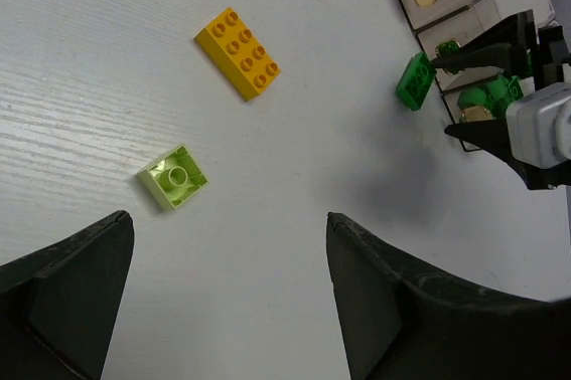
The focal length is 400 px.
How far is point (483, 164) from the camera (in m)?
0.50
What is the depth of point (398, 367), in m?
0.08
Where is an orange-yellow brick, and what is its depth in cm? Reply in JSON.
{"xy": [231, 44], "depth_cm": 28.8}
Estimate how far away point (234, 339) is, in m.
0.29
